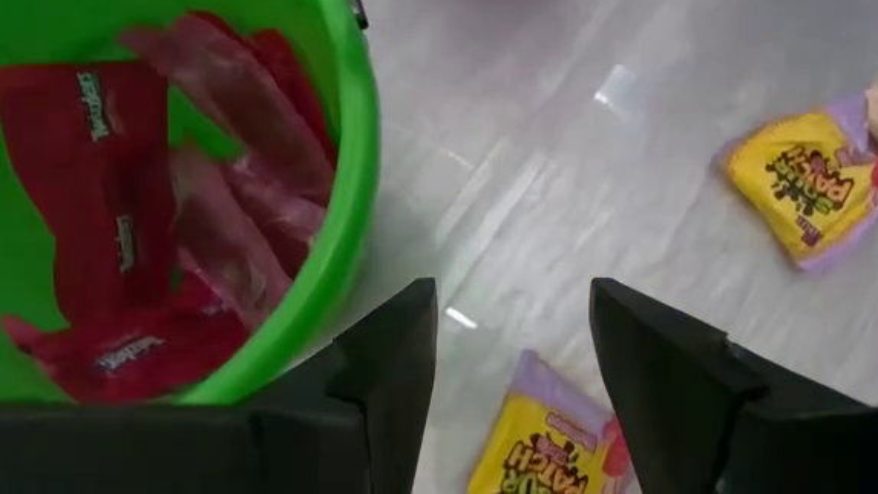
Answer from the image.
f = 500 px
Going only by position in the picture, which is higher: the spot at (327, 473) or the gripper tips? The gripper tips.
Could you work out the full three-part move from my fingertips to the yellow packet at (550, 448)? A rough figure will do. Right: 2 centimeters, down: 10 centimeters, forward: 7 centimeters.
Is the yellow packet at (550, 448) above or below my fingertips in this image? Below.
